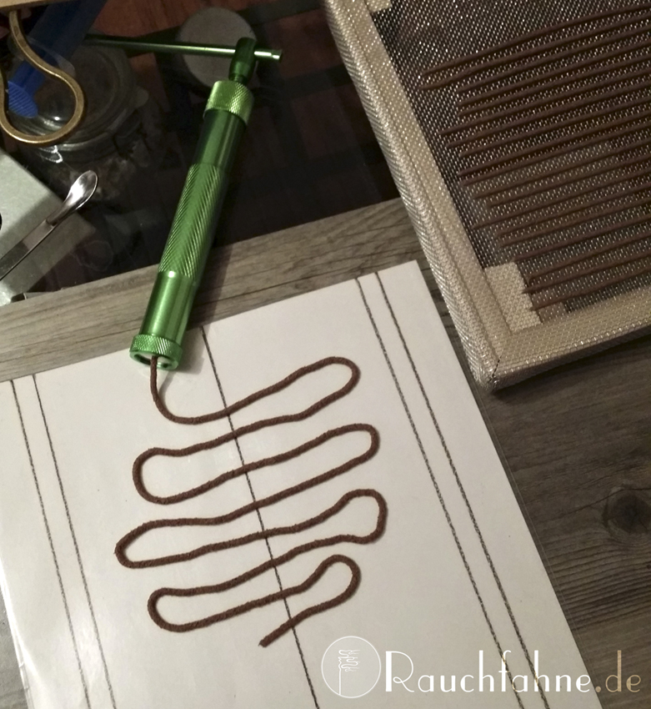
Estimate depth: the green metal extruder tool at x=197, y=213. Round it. 21 in.
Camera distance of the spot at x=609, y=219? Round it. 21 in.
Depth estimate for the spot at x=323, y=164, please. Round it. 23 in.
